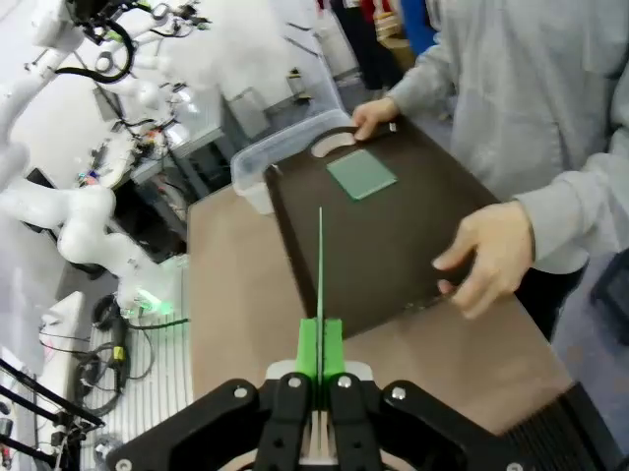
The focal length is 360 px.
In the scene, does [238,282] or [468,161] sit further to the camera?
[238,282]

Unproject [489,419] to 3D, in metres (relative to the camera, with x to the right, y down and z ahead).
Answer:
(0.245, 0.255, 0.401)

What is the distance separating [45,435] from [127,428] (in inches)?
15.10

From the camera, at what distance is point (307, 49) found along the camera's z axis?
6.134 ft

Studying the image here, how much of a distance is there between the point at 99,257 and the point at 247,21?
2.770 meters

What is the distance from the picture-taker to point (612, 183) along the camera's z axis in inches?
11.86

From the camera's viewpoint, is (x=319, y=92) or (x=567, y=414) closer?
(x=567, y=414)

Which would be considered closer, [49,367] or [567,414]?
[567,414]

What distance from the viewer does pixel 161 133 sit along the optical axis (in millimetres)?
1763

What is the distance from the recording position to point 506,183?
1.545 feet

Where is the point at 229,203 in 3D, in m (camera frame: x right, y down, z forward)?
(-0.241, -0.093, 0.980)

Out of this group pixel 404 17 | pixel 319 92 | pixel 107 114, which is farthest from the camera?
pixel 107 114

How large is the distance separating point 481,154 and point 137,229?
2554 mm

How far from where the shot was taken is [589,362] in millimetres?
1051

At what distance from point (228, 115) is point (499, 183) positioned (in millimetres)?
2223

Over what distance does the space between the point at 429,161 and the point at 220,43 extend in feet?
9.753

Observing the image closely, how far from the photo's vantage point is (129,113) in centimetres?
218.2

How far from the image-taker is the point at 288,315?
0.651 metres

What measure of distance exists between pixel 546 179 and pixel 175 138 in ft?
5.986

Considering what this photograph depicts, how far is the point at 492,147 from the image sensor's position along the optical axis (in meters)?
0.469

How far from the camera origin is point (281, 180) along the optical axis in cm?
64.0

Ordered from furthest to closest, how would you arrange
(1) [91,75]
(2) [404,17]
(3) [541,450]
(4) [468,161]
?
1. (2) [404,17]
2. (1) [91,75]
3. (4) [468,161]
4. (3) [541,450]

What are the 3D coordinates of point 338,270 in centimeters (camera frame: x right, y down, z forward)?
(3.2, 4.8, 47.5)
